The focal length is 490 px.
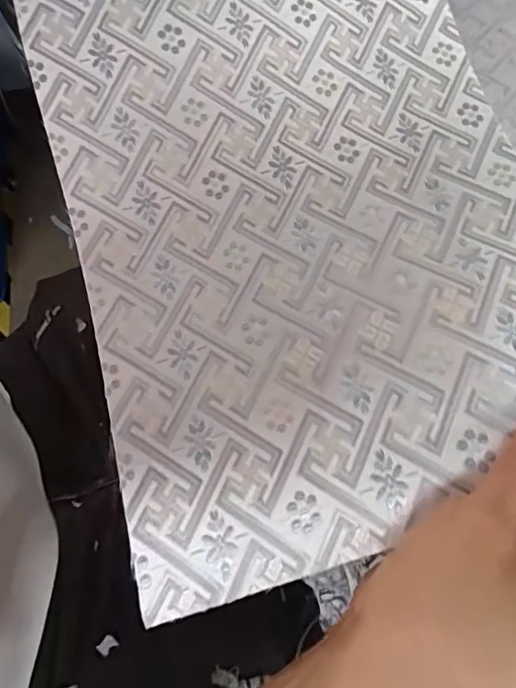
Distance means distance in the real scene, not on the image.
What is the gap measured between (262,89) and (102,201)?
0.119m

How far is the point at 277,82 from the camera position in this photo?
0.285 m

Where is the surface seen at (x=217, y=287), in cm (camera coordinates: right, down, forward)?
(-2.2, -3.5, 28.8)

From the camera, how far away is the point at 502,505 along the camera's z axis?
20.0 centimetres

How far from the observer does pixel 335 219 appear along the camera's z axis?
0.936 ft

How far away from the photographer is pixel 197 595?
25.7cm

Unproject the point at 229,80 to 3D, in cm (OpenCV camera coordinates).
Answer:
(-1.8, -16.4, 28.3)

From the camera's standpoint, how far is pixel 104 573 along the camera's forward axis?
49.9 centimetres

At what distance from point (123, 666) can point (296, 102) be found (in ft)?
1.555

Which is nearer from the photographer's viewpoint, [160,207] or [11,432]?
[160,207]

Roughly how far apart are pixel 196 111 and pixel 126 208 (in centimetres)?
7.3

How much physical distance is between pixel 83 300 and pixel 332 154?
355 millimetres

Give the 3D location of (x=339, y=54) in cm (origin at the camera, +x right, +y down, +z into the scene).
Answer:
(5.2, -18.8, 28.5)

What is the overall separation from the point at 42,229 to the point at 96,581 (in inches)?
35.68

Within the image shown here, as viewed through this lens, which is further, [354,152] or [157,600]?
[354,152]

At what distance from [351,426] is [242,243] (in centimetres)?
12.1

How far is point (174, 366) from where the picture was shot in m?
0.282

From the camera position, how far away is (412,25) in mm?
283

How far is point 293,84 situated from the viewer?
286 mm

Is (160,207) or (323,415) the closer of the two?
(323,415)

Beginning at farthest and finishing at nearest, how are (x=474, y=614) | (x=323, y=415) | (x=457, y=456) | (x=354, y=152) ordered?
(x=354, y=152) → (x=323, y=415) → (x=457, y=456) → (x=474, y=614)

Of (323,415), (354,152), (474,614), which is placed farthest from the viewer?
(354,152)

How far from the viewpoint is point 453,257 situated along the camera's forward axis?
26.5cm
